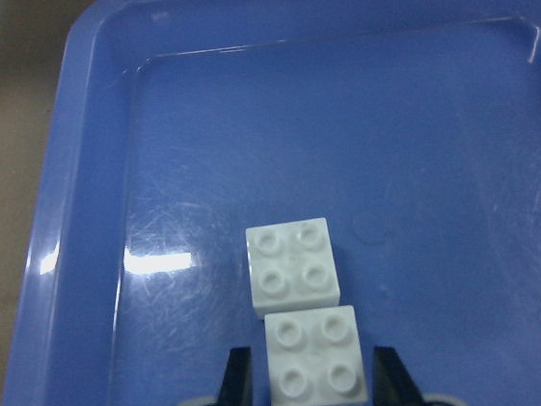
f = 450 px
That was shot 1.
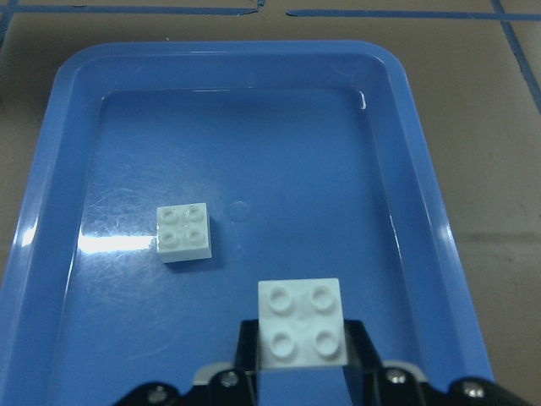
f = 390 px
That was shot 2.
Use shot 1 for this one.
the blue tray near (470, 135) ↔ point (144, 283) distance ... 6.4 inches
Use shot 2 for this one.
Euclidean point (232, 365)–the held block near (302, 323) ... 1.4 inches
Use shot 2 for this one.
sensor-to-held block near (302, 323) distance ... 5.9 inches
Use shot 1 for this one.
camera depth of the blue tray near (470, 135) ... 8.2 inches
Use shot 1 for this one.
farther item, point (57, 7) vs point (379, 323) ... point (57, 7)
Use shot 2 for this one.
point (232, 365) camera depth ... 4.9 inches
